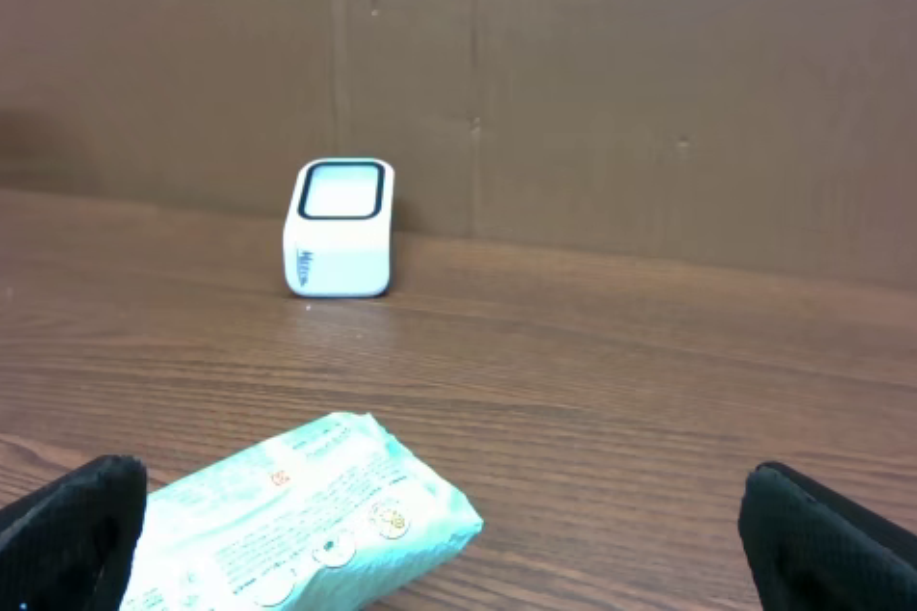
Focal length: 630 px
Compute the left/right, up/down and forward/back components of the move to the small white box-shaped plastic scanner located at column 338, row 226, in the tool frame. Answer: 9.2 centimetres left, 11.9 centimetres down, 41.5 centimetres forward
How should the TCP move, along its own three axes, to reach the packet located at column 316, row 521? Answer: 3.9 centimetres left, 7.8 centimetres down, 6.6 centimetres forward
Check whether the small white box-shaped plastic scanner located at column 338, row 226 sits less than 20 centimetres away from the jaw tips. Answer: no
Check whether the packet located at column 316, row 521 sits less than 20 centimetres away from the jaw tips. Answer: yes
